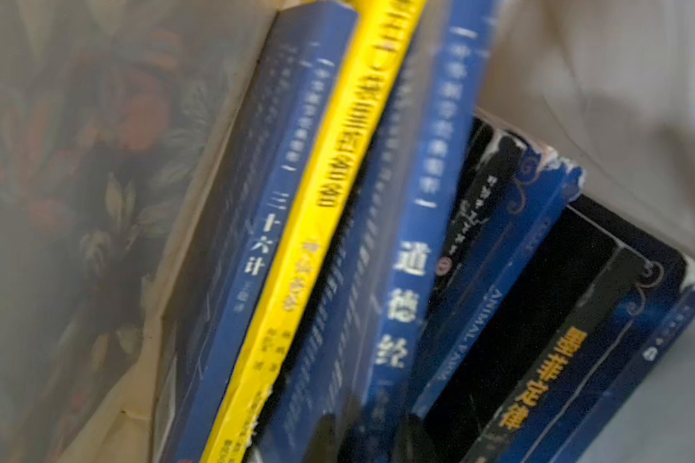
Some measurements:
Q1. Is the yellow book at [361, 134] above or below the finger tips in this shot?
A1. Above.

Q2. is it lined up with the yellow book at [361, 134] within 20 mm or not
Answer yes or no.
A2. No.

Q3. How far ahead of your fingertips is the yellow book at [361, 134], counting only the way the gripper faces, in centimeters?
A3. ~4.4 cm.

